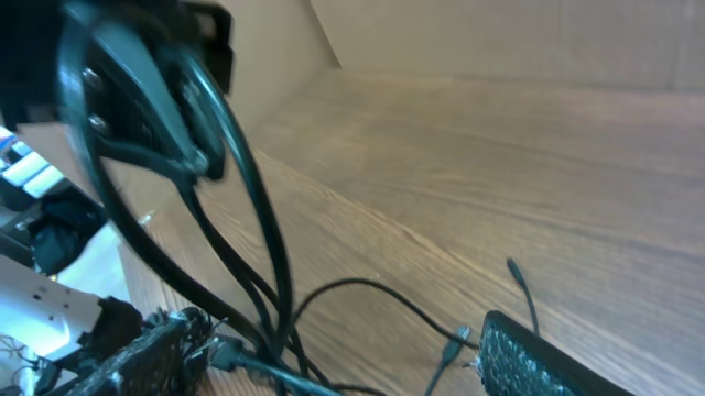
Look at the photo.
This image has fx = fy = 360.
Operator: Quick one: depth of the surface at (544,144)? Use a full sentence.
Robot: Seen from the camera, the surface at (544,144) lies at a depth of 52.9 cm.
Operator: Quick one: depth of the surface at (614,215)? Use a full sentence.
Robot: Seen from the camera, the surface at (614,215) lies at a depth of 40.8 cm.
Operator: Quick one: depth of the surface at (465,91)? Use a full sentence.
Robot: Seen from the camera, the surface at (465,91) lies at a depth of 71.9 cm.
